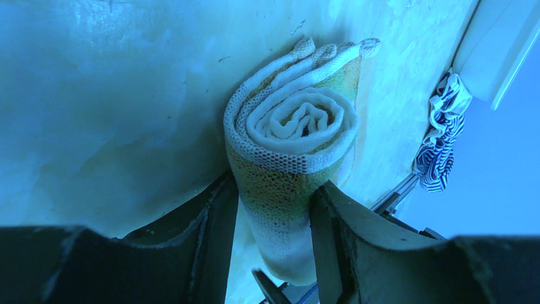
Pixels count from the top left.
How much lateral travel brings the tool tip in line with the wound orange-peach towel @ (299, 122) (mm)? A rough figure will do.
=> 12 mm right
